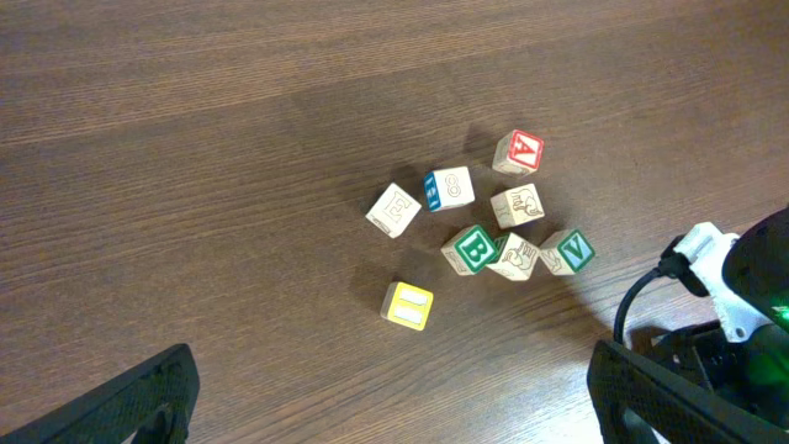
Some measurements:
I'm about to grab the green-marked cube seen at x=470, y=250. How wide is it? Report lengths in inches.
1.5 in
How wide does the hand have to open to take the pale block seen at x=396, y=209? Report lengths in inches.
1.2 in
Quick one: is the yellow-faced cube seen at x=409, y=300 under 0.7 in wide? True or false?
false
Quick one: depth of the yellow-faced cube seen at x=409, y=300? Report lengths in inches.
12.1 in
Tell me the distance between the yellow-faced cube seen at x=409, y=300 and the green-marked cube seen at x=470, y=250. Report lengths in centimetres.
6.4 cm
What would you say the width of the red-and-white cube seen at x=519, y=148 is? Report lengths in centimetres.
4.0 cm
